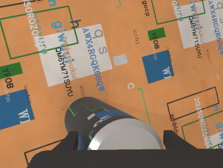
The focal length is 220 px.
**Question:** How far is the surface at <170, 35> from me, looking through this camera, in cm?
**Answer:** 29.2 cm

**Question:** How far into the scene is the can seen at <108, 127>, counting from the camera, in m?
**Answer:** 0.134 m

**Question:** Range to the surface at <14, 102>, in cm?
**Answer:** 23.8 cm

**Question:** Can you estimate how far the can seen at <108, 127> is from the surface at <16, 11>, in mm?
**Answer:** 178 mm

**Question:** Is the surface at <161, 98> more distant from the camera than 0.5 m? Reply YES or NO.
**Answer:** NO

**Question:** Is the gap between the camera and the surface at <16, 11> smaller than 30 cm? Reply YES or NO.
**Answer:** YES

